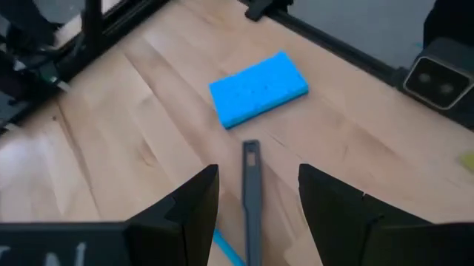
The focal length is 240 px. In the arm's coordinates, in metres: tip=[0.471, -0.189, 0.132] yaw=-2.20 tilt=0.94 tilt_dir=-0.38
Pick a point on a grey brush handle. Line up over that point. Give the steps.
Grey brush handle: pixel (252, 163)
Going straight down, the gripper lands at: (297, 228)
Offset right in the image ≈ -0.036 m
Offset up in the image ≈ 0.067 m
Image right, in the arm's axes = (cos(yaw), sin(yaw)) = (cos(-2.20), sin(-2.20)) = (-0.589, -0.808)
Image up, in the arm's axes = (-sin(yaw), cos(yaw)) = (0.808, -0.589)
Move = offset right × image right + offset up × image up = -0.036 × (-0.589, -0.808) + 0.067 × (0.808, -0.589) = (0.075, -0.010) m
New position = tip + move = (0.471, -0.189) + (0.075, -0.010) = (0.546, -0.199) m
Length of the move = √(0.075² + (-0.010)²) = 0.076 m
Lined up already (within 0.02 m)? 0.076 ≥ 0.02, so no
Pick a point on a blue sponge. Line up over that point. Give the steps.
Blue sponge: pixel (269, 84)
Going straight down, the gripper lands at: (297, 228)
Offset right in the image ≈ -0.008 m
Offset up in the image ≈ 0.152 m
Image right, in the arm's axes = (cos(yaw), sin(yaw)) = (cos(-2.20), sin(-2.20)) = (-0.589, -0.808)
Image up, in the arm's axes = (-sin(yaw), cos(yaw)) = (0.808, -0.589)
Move = offset right × image right + offset up × image up = -0.008 × (-0.589, -0.808) + 0.152 × (0.808, -0.589) = (0.128, -0.083) m
New position = tip + move = (0.471, -0.189) + (0.128, -0.083) = (0.599, -0.272) m
Length of the move = √(0.128² + (-0.083)²) = 0.153 m
Lined up already (within 0.02 m)? 0.153 ≥ 0.02, so no
